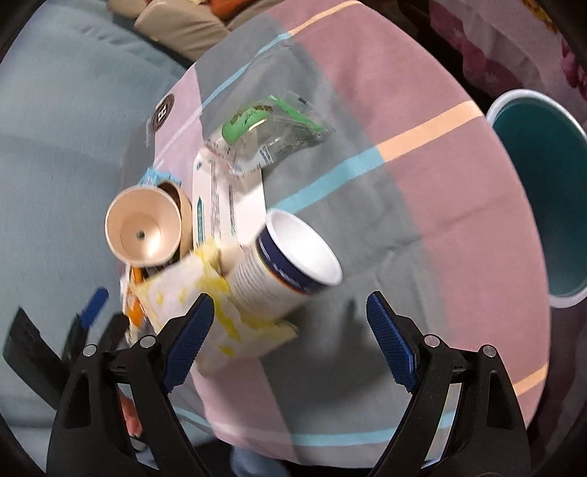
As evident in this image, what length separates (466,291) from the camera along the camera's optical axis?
10.8 cm

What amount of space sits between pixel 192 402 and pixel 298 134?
0.35m

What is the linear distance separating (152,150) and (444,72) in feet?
1.43

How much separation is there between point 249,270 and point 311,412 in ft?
0.46

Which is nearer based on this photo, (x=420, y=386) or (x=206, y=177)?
(x=420, y=386)

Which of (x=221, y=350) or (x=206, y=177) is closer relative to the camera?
(x=221, y=350)

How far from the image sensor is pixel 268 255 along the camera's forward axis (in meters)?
0.12

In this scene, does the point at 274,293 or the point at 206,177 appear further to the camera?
the point at 206,177

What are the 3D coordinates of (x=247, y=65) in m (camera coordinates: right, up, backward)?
(-0.053, 0.216, -0.222)

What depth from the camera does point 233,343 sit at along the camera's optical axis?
0.454 feet

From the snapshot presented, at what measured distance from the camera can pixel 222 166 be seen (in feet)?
0.62

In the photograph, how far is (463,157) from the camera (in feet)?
0.37

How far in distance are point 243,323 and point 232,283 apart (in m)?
0.03

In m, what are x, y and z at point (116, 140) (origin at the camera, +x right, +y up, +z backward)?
(-0.466, 0.259, -0.433)

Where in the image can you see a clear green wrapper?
(272, 132)

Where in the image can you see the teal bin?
[543,195]

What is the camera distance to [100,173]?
0.39 meters

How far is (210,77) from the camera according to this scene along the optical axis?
10.37 inches

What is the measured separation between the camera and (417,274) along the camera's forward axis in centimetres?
12.6

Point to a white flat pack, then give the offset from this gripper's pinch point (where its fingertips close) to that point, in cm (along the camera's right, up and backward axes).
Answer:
[228,195], offset (-5.2, 7.1, -5.0)
